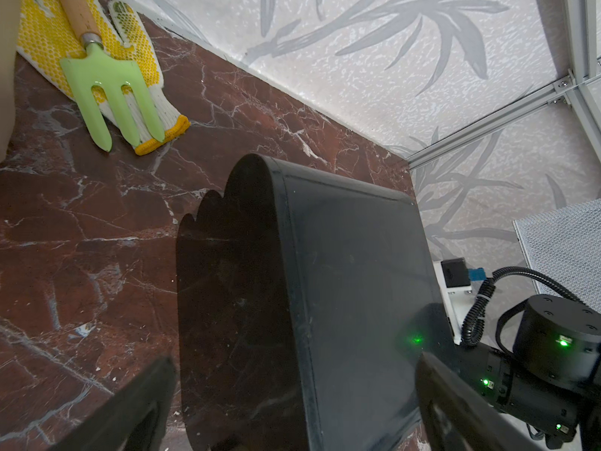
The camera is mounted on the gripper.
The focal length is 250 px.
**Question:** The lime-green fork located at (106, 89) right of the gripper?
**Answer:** No

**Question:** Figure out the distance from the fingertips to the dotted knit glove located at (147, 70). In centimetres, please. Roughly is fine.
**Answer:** Roughly 35 cm

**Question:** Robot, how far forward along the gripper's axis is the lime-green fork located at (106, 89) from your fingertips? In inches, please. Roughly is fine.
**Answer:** Roughly 9 in

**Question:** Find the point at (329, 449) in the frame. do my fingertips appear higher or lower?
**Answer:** Higher

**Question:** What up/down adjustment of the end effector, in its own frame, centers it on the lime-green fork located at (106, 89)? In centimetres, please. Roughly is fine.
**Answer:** Up: 9 cm

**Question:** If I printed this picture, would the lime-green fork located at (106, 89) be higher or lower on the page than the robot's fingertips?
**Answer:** Higher

